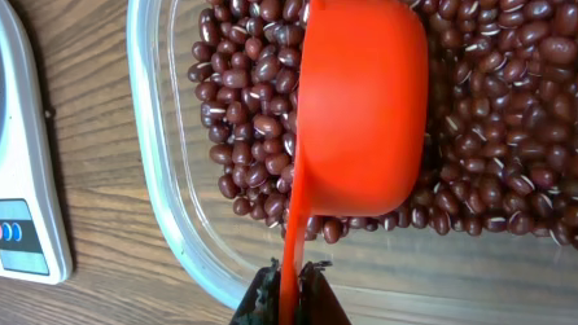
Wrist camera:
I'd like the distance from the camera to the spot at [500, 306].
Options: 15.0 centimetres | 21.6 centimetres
15.0 centimetres
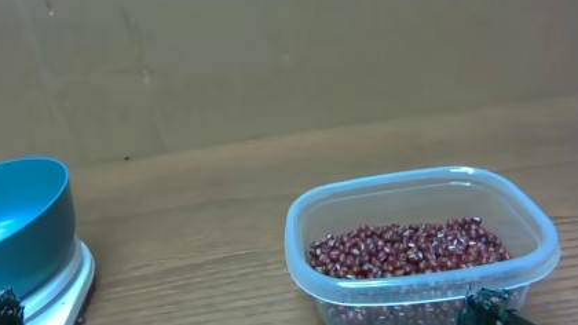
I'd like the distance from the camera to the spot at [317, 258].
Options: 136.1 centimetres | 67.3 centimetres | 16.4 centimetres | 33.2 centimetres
33.2 centimetres
